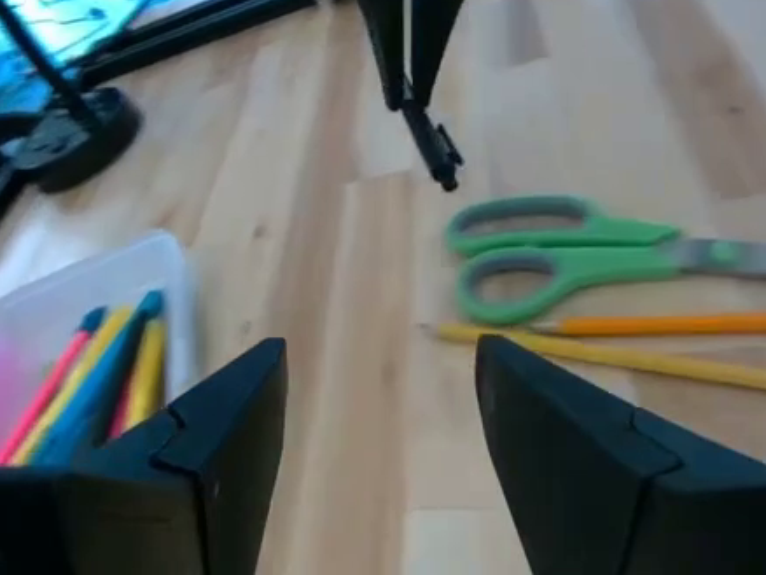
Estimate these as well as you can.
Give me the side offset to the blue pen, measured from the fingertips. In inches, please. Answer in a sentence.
It comes to 5 inches left.
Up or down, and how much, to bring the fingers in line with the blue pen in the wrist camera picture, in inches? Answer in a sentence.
Nudge it 4 inches down.
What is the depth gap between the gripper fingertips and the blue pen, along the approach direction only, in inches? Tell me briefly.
6 inches more.
